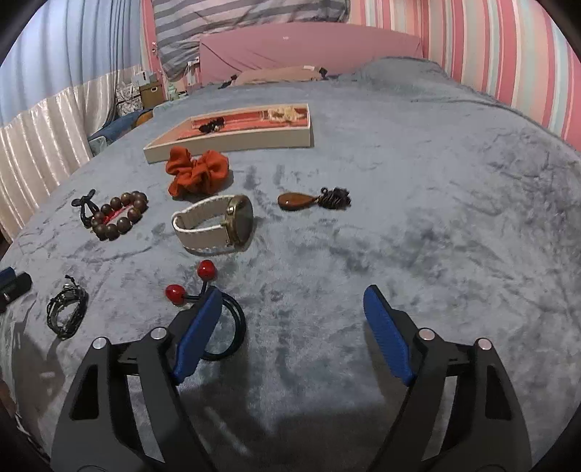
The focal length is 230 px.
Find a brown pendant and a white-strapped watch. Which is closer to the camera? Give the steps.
Brown pendant: at (291, 200), depth ≈ 23.2 cm
White-strapped watch: at (232, 231), depth ≈ 18.2 cm
Depths: 18.2 < 23.2
Answer: white-strapped watch
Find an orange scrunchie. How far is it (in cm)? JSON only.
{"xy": [204, 174], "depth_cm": 23.6}
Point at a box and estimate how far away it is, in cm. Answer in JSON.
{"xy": [255, 133], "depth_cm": 34.2}
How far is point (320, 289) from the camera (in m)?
0.164
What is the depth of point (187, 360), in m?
0.065
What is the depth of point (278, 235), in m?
0.207
